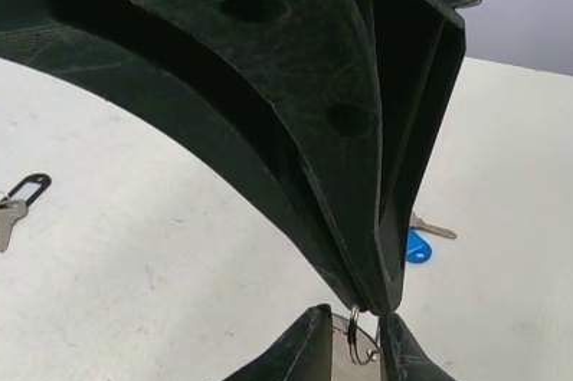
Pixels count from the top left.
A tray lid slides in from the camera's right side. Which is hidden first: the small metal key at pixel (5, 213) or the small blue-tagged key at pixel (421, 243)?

the small blue-tagged key

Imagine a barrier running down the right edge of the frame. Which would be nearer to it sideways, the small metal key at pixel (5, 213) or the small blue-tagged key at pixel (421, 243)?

the small blue-tagged key

